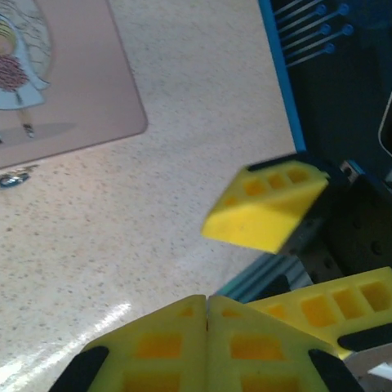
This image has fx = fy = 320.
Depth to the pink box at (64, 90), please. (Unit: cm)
25.8 cm
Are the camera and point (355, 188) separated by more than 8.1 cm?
yes
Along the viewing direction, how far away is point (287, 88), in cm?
67.1 cm
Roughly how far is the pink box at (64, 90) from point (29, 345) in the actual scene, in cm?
23.6 cm
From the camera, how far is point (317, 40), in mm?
626 mm
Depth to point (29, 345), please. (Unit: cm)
30.1 cm
